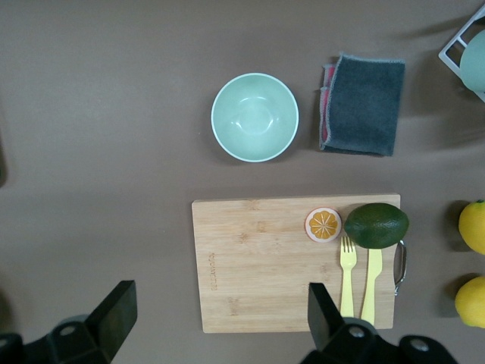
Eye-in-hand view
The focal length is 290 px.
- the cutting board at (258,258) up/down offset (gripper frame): Down: 10.1 cm
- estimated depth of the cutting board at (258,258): 48.2 cm
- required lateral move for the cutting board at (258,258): Right
